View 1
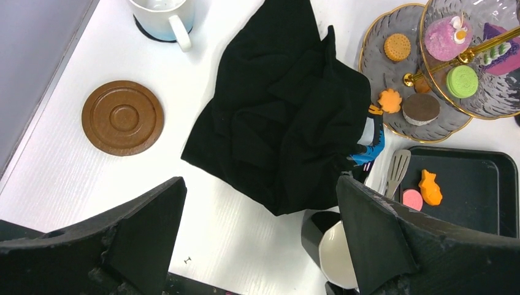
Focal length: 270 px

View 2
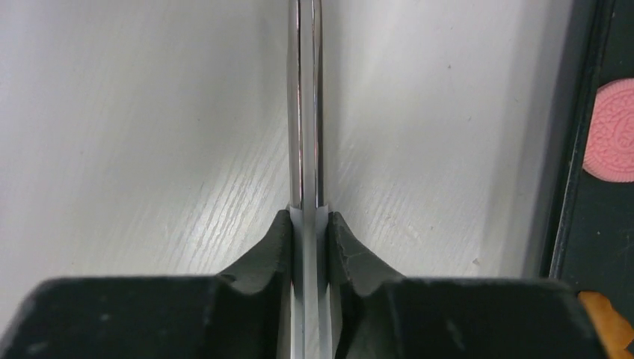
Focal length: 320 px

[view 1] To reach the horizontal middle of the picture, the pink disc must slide left.
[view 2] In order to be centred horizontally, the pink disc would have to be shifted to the left.
